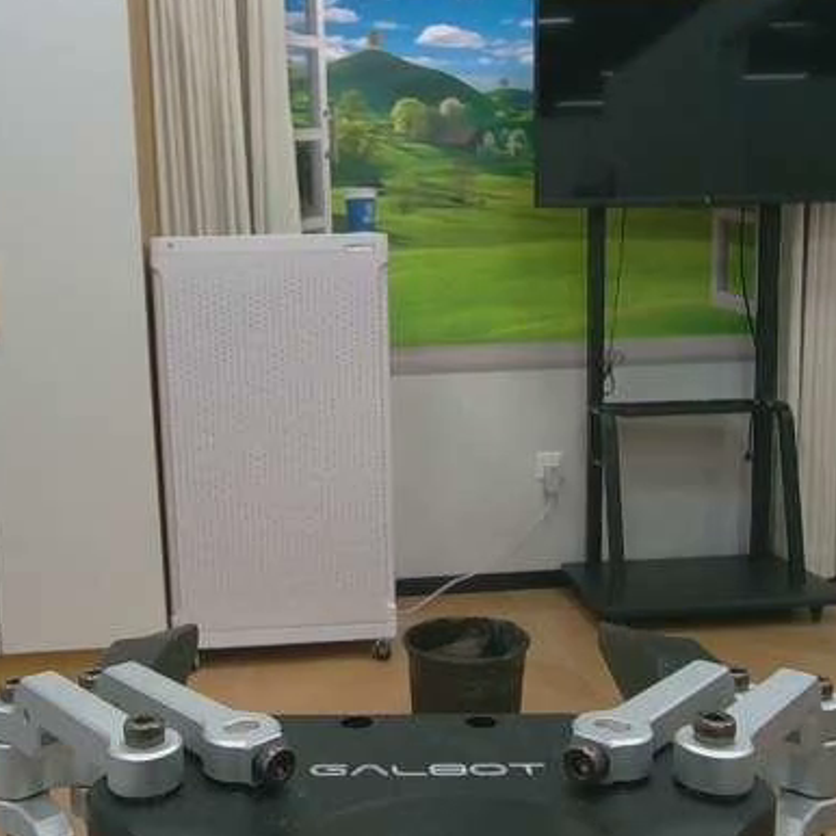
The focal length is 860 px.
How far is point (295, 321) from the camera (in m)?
2.01
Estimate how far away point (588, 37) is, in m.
2.22
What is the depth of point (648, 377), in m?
2.62
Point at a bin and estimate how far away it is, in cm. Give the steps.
Location: (466, 663)
Edges: (410, 665), (523, 665)
Size in the image = 523 - 410 = 113 px
Actual size: about 19.6 cm
Distance from the camera = focal length * actual size / size in the image = 860 * 19.6 / 113 = 149.2 cm
